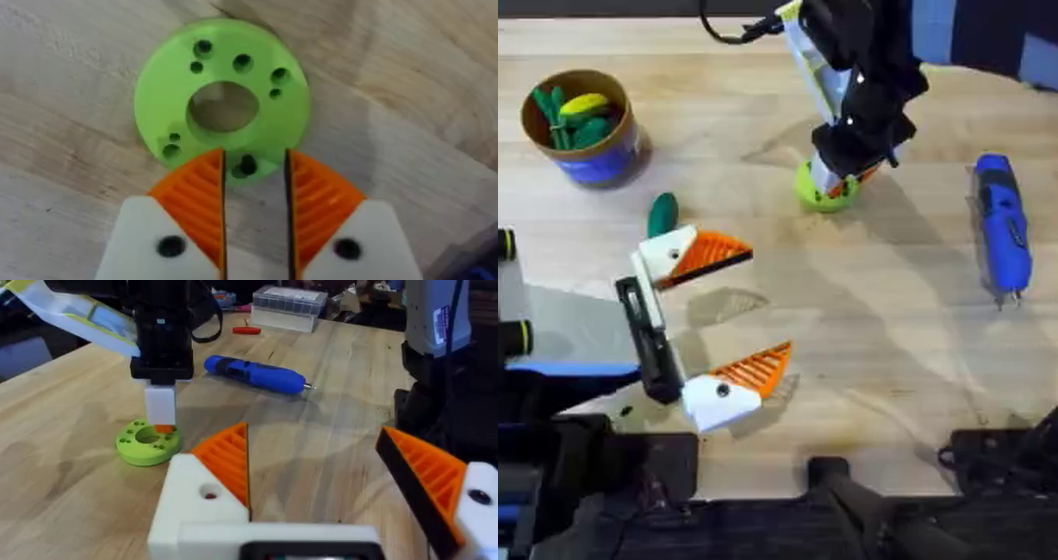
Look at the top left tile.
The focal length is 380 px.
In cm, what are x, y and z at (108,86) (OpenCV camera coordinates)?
(-7.3, -2.8, 19.8)

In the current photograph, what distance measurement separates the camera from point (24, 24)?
0.181 meters

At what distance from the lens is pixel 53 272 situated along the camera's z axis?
0.262 m

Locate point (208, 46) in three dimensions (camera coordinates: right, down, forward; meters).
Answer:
(-0.019, -0.044, 0.178)

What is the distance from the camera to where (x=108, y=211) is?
23.9 centimetres

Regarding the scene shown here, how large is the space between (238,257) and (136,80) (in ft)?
0.472

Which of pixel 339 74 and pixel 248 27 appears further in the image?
pixel 339 74

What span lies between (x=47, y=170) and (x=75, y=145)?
2.5cm

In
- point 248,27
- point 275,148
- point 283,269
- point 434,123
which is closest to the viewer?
point 248,27

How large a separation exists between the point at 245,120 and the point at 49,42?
4.10 inches

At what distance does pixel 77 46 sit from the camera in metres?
0.187

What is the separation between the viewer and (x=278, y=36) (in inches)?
7.51

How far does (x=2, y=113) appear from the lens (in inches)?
7.94

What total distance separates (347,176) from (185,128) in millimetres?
110

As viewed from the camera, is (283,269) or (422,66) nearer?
(422,66)

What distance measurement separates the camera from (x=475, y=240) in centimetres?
27.5

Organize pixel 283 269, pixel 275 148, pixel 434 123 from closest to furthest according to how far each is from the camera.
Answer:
1. pixel 275 148
2. pixel 434 123
3. pixel 283 269

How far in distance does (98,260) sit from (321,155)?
0.552ft

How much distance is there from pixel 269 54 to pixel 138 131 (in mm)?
88

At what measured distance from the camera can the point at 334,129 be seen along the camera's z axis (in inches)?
8.65

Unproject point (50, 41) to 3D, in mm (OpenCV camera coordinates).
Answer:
(-96, -48, 185)

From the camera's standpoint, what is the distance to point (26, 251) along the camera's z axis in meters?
0.251

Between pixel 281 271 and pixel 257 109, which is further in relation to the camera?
pixel 281 271
